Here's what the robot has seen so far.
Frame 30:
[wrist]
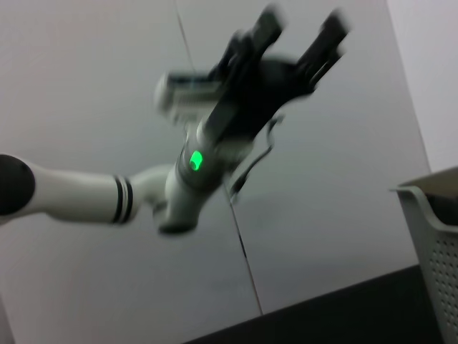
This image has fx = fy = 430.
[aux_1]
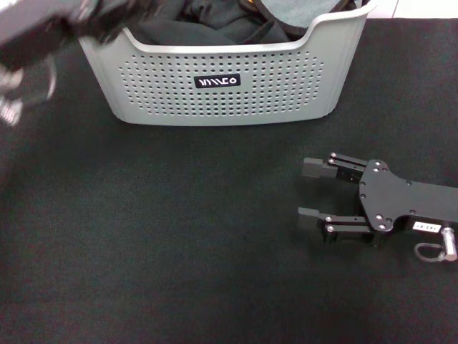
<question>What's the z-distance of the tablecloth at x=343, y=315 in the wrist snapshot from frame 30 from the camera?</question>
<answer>67.5 cm.</answer>
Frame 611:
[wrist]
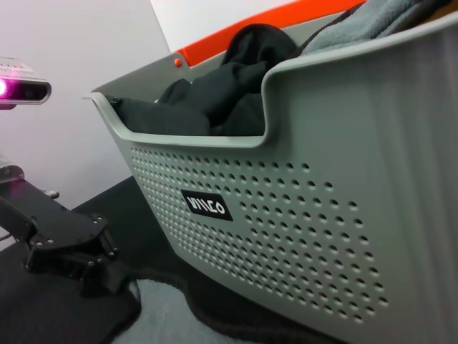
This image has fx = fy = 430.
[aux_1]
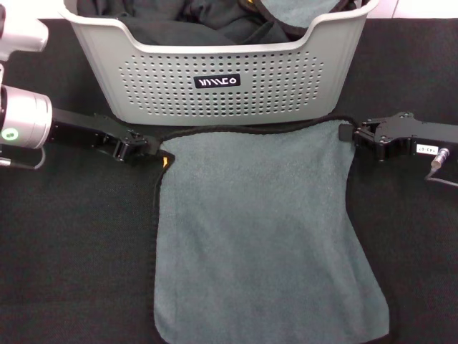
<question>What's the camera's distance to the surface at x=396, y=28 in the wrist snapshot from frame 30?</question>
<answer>83.2 cm.</answer>
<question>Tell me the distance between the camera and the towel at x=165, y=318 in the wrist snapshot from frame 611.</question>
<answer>38.4 cm.</answer>
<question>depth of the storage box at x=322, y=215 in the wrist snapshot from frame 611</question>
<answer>22.9 cm.</answer>
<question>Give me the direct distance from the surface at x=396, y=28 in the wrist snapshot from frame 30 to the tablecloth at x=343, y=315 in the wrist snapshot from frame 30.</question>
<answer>53.8 cm.</answer>
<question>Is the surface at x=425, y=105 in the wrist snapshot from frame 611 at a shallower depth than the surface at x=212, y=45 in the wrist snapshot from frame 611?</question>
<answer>Yep.</answer>
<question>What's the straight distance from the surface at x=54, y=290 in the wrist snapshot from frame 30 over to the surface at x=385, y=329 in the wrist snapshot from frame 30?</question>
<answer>49.5 cm.</answer>
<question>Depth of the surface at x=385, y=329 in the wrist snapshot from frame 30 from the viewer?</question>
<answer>62.7 cm.</answer>
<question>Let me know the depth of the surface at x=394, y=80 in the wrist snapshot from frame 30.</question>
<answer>82.2 cm.</answer>
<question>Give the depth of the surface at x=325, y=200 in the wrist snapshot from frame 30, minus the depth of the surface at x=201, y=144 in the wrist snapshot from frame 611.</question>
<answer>52.4 cm.</answer>
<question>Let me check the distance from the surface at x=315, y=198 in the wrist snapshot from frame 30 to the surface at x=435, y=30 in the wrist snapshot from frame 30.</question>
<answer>34.7 cm.</answer>
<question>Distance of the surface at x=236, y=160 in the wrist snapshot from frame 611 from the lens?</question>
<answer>25.3 cm.</answer>
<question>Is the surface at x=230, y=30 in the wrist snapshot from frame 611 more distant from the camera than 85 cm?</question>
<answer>Nope.</answer>
